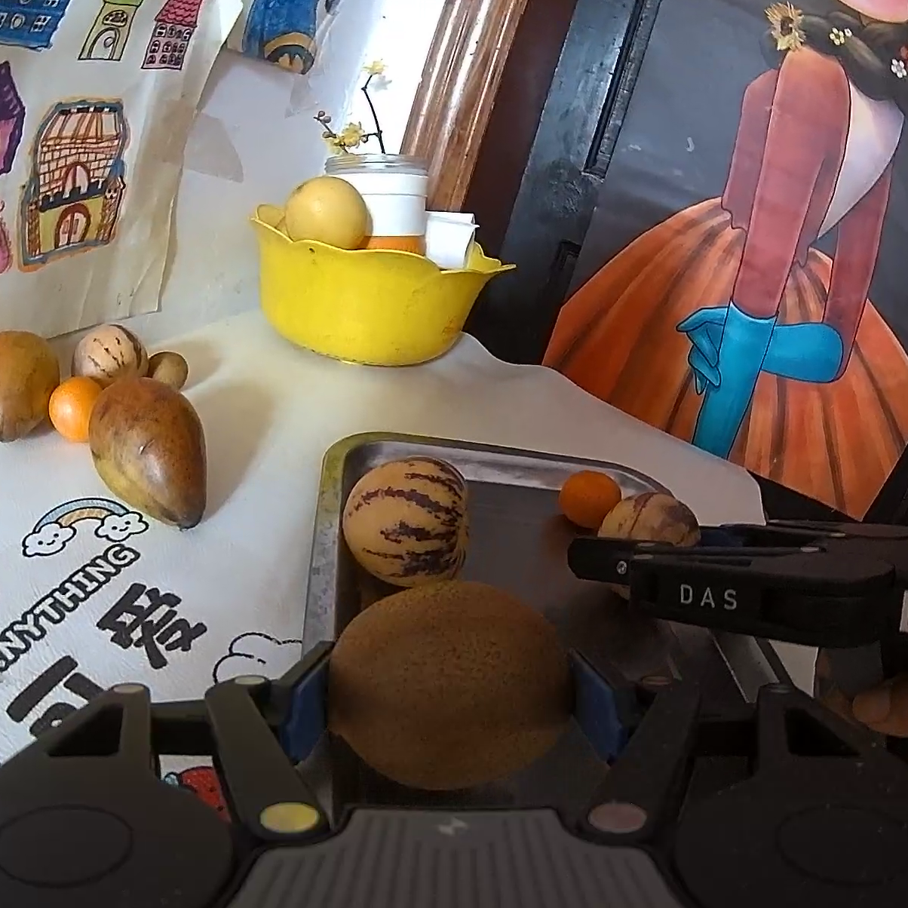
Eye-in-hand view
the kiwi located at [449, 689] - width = 2.3 inches
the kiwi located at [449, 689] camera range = 4.7 inches
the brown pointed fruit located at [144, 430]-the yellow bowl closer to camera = the brown pointed fruit
